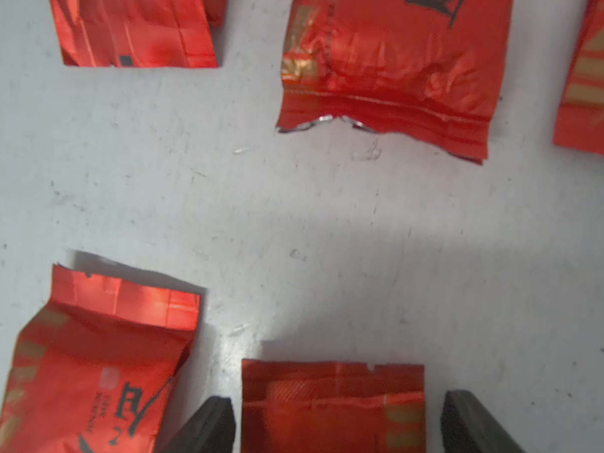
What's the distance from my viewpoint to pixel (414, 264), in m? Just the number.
0.096
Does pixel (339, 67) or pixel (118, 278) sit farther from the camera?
pixel (118, 278)
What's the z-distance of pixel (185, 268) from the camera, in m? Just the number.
0.111
